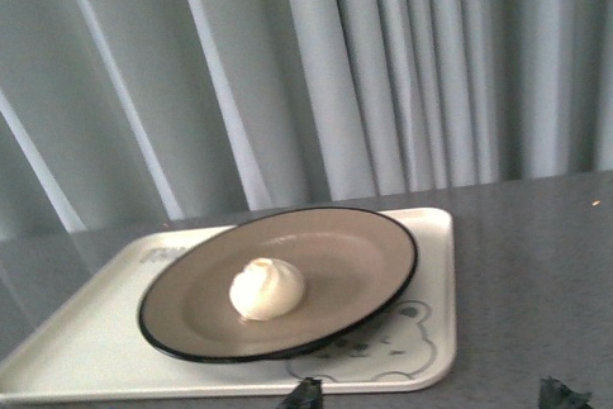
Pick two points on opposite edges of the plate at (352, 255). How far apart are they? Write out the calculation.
True size ≈ 22.0 cm
Opposite edges: (138, 323), (417, 250)
Apparent size = sqrt((417 - 138)^2 + (323 - 250)^2) = 288 px
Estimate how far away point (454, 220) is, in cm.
56.0
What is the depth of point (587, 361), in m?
0.342
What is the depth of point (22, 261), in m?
0.662
